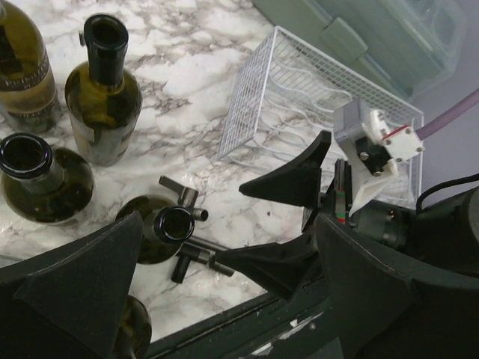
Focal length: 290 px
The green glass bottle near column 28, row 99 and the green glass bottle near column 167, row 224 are 25.5 centimetres apart.
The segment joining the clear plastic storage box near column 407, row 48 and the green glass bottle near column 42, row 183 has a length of 65.0 centimetres.
